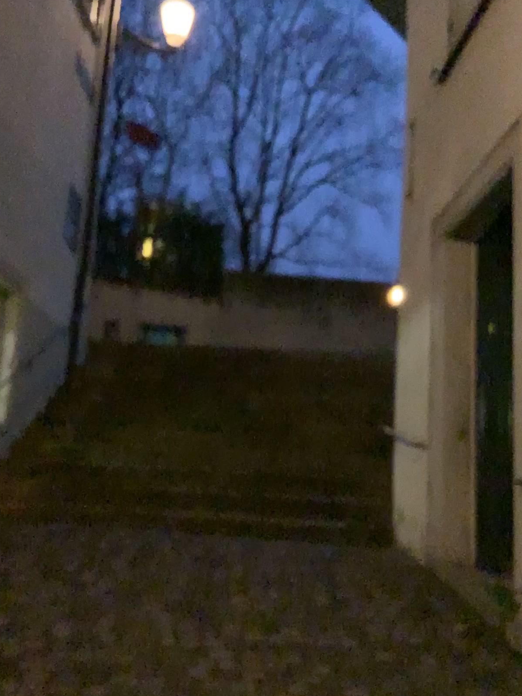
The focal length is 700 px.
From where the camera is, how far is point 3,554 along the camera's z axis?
4.18m

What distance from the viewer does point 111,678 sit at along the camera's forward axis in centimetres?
257

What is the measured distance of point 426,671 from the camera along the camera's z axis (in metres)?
2.83

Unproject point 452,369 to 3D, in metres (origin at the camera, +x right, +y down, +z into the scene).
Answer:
(1.23, 0.14, 4.54)

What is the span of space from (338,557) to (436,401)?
3.95ft

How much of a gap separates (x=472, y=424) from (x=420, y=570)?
3.18 feet

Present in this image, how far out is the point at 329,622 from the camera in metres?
3.32

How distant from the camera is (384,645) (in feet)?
10.1

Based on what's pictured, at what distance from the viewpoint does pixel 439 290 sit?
4.70 metres

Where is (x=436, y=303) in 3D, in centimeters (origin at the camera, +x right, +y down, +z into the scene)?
(117, -29, 472)

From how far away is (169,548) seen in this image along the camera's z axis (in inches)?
180

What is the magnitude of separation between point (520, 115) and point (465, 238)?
43.3 inches

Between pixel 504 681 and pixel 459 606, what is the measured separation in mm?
850

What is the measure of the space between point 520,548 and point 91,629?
1930 millimetres

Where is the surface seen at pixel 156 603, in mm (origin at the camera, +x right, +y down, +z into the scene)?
(-519, 1270, 3462)

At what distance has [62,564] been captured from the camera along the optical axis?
13.3 feet

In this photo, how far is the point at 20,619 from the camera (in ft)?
10.3
